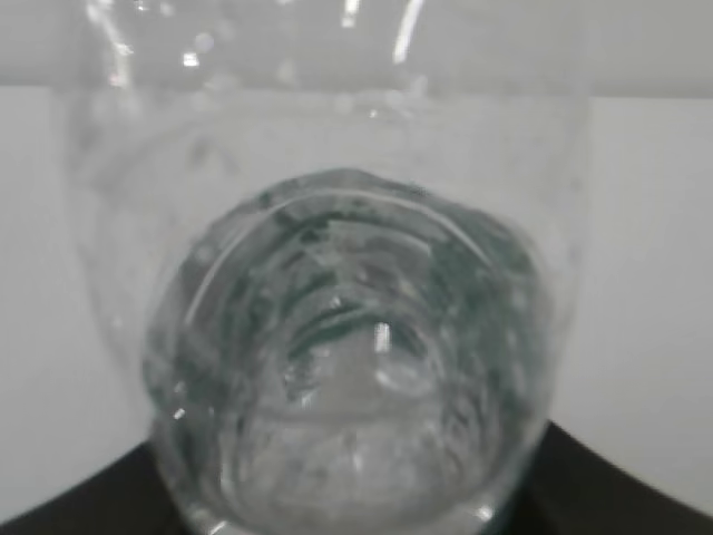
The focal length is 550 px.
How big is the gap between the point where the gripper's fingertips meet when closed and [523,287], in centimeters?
10.8

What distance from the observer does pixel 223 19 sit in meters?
0.380

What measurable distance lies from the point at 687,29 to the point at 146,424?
34.9cm

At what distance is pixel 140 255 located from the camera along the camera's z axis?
24.1cm

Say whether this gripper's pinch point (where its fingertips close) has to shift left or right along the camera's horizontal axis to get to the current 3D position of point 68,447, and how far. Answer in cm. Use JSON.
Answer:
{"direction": "left", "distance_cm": 8.5}

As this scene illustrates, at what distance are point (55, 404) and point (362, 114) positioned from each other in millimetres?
249

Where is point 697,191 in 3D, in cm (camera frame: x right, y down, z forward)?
(15.1, -2.5, 24.6)

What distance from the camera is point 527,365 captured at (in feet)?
0.584

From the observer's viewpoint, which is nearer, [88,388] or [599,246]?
[88,388]

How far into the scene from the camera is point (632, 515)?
0.198ft

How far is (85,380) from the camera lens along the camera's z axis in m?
0.185

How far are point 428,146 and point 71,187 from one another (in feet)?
0.641

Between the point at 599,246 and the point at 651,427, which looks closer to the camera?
the point at 651,427

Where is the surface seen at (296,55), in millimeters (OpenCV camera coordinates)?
(-43, -133, 380)

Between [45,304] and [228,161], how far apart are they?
5.03 inches

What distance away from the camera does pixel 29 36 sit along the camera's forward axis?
414 mm

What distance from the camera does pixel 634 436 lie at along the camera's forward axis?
0.504 ft

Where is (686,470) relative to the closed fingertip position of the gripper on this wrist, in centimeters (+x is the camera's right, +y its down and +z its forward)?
(8.7, 3.3, 2.3)

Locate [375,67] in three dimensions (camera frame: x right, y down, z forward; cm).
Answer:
(1.2, -12.3, 37.5)

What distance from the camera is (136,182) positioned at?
11.53 inches

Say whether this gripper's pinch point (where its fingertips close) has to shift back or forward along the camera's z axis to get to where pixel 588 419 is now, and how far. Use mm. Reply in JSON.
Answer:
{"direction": "forward", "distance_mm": 38}

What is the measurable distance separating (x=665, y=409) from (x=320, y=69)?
0.304 meters

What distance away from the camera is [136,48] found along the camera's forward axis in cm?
40.0

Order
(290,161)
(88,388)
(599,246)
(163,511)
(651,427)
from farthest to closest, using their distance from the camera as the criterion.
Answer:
(290,161) → (599,246) → (88,388) → (651,427) → (163,511)

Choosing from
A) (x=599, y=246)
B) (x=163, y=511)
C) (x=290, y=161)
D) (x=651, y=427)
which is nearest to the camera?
(x=163, y=511)

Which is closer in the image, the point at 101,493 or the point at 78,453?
the point at 101,493

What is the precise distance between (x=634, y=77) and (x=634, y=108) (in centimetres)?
4.1
